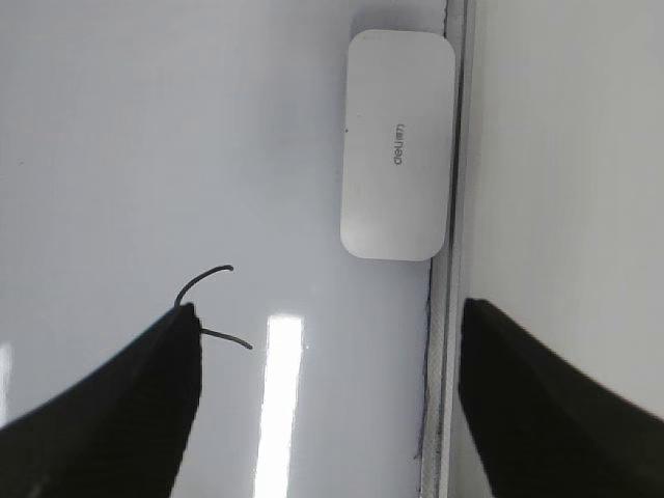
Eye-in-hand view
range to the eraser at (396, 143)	291 mm.
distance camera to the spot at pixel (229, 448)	328 mm.
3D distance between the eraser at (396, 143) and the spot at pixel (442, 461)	202 mm.
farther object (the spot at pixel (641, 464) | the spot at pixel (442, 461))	The spot at pixel (442, 461).
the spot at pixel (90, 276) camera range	324 mm.
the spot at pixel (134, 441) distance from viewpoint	83 mm.
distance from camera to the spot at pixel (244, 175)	323 mm.
